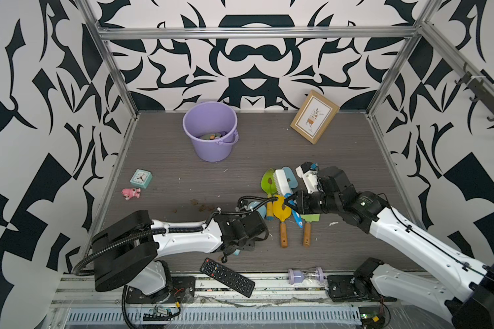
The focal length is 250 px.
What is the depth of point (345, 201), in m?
0.600
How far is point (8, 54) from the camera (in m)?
0.595
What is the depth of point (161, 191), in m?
0.971
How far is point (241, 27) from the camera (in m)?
0.949
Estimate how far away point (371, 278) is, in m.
0.639
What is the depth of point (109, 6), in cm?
88.3
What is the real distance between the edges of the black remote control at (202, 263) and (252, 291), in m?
0.175
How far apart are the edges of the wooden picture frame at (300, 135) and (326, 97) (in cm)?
19.7
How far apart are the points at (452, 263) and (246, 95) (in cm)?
94.8
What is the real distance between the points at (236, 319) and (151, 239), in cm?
44.4
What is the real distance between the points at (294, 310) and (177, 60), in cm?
98.5
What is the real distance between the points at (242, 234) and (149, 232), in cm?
25.7
